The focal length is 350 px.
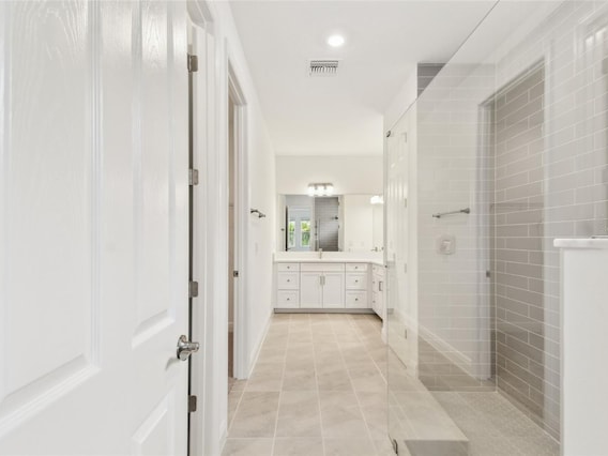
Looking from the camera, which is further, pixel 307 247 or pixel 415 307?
pixel 307 247

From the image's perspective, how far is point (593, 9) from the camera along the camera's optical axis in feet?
4.53

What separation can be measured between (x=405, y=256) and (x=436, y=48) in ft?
5.33

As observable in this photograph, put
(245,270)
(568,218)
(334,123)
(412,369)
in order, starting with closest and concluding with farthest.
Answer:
(568,218) → (412,369) → (245,270) → (334,123)

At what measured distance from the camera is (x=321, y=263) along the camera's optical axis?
5544 millimetres

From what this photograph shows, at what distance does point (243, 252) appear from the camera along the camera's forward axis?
281 cm

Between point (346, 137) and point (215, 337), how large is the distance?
3.93 meters

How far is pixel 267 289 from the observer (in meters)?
4.58

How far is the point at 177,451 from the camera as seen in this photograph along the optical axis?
3.00 feet

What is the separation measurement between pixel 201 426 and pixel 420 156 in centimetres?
204

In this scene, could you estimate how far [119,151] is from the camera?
60 cm

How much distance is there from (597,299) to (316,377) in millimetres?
2396

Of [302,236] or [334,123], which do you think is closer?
[334,123]

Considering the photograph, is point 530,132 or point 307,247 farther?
point 307,247

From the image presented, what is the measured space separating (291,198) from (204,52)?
437 cm

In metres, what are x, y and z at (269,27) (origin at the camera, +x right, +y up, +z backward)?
(-0.24, 1.39, -2.45)

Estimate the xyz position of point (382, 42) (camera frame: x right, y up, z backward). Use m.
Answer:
(0.58, 1.38, -2.65)

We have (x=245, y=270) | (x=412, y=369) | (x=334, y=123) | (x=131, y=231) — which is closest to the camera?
(x=131, y=231)

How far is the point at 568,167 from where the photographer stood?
147 centimetres

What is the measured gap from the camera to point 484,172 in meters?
1.99

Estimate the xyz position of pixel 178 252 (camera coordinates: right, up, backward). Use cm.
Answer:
(-32, -6, -90)

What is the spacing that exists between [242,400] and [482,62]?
2645 mm

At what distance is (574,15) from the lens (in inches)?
58.6
